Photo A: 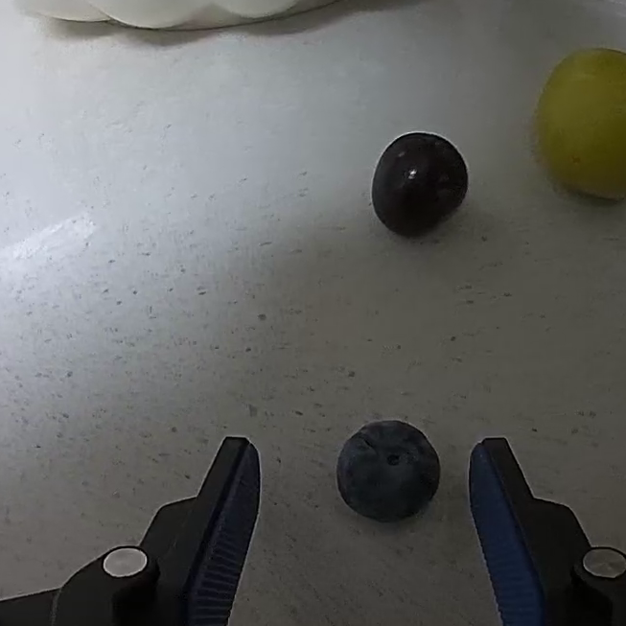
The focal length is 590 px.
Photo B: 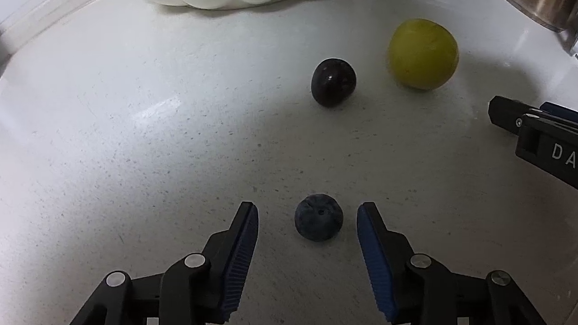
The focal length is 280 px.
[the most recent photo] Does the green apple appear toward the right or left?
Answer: Right.
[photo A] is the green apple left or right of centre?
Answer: Right.
